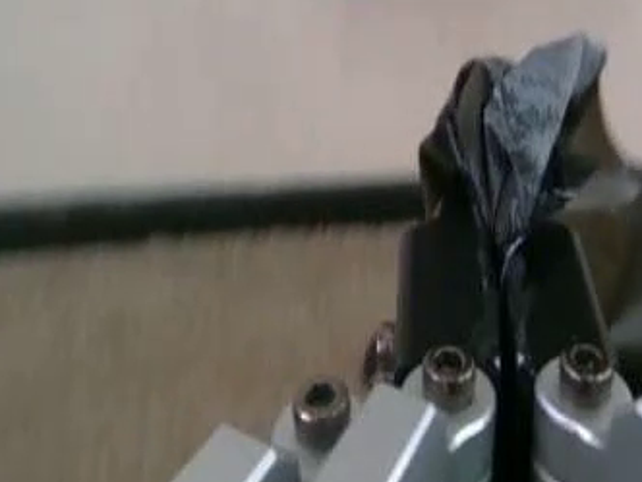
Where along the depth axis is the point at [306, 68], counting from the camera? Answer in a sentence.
By my estimate, the point at [306, 68] is 584 millimeters from the camera.
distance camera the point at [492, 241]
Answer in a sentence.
Looking through the camera, the point at [492, 241] is about 114 millimeters away.
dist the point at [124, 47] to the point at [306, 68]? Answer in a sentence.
A string stretched from the point at [124, 47] to the point at [306, 68] would measure 154 millimeters.
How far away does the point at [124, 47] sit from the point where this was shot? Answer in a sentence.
The range from the camera to the point at [124, 47] is 556 millimeters.
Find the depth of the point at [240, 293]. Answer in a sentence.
The point at [240, 293] sits 656 millimeters from the camera.
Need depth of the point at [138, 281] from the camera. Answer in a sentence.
The distance from the camera to the point at [138, 281] is 659 millimeters.
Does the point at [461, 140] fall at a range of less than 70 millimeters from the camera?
no
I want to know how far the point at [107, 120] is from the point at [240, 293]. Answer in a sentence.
As the crow flies, the point at [107, 120] to the point at [240, 293] is 174 millimeters.
